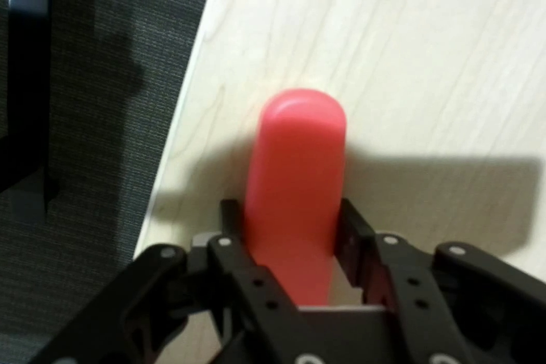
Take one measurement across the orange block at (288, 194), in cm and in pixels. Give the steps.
Actual span ≈ 3.9 cm
Opposite edges: (246, 189), (340, 201)
Span in pixels = √((340 − 246)² + (201 − 189)²) = 95 px
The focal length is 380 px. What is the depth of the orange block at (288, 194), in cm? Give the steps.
Depth = focal length × actual span ÷ span in pixels = 380 × 3.9 ÷ 95 = 15.6 cm
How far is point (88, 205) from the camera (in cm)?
103.3
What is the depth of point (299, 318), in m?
0.083
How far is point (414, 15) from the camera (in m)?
0.150
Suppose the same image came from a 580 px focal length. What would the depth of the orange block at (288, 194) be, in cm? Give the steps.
Depth = focal length × actual span ÷ span in pixels = 580 × 3.9 ÷ 95 = 23.8 cm
